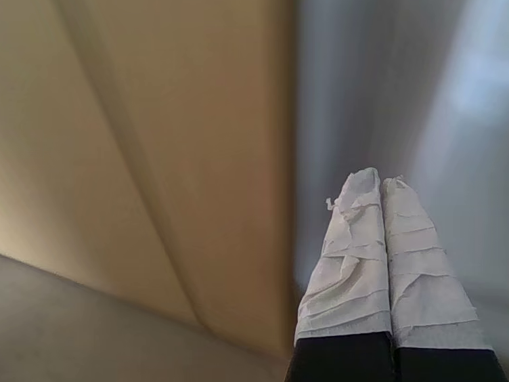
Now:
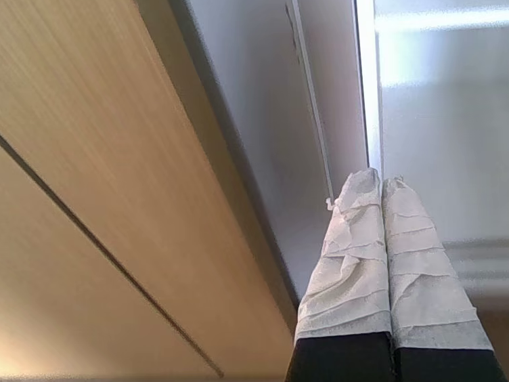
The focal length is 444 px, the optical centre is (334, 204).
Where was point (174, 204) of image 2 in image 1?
[224, 170]
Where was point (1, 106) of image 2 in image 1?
[101, 31]
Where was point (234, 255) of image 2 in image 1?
[259, 232]
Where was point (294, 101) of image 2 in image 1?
[367, 109]
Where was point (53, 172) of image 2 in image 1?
[124, 103]
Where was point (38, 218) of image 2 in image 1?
[92, 136]
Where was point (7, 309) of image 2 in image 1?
[30, 199]
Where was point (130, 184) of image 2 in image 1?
[191, 140]
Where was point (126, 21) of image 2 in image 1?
[252, 1]
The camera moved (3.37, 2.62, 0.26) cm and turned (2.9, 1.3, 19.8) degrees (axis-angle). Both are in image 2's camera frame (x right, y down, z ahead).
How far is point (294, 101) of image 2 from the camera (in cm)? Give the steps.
In image 1: (367, 109)
Lens distortion: small
Corrected for the turn = (367, 109) rotated by (-2.9, -1.3, -19.8) degrees = (327, 128)
Disparity in x = 327 - 294 = 33 px
Pixels from centre = 327 - 334 = -7 px
Depth = (focal length * move right - pixels from centre * move ahead) / disparity = (444 * 3.37 - (-7) * 0.26) / 33 = (1496.28 - (-1.82)) / 33 = 1498.1 / 33 = 45.4 cm
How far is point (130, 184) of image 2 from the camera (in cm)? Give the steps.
In image 1: (191, 140)
Lens distortion: small
Corrected for the turn = (191, 140) rotated by (-2.9, -1.3, -19.8) degrees = (171, 216)
Disparity in x = 171 - 130 = 41 px
Pixels from centre = 171 - 334 = -163 px
Depth = (focal length * move right - pixels from centre * move ahead) / disparity = (444 * 3.37 - (-163) * 0.26) / 41 = (1496.28 - (-42.38)) / 41 = 1538.66 / 41 = 37.5 cm
